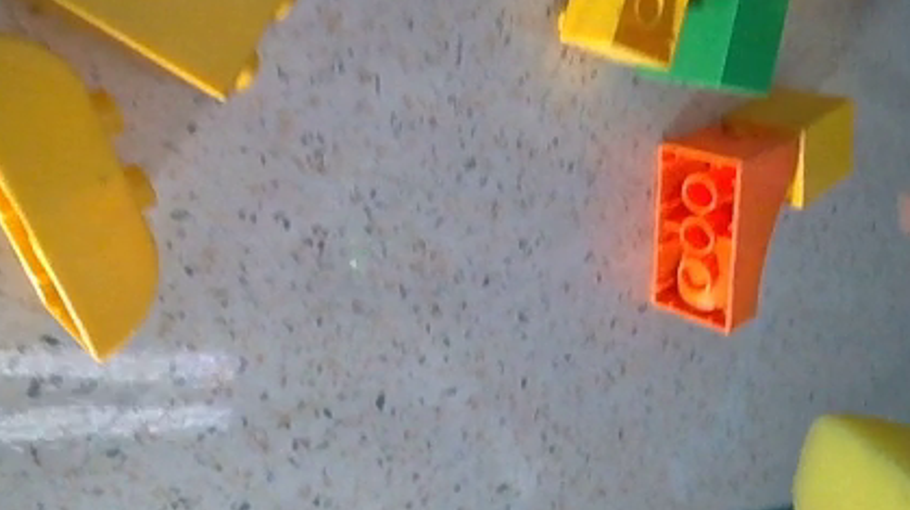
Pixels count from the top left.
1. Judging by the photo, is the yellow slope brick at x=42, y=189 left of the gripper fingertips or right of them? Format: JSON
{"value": "left"}
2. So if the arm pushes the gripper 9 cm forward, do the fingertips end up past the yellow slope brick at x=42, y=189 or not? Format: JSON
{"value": true}
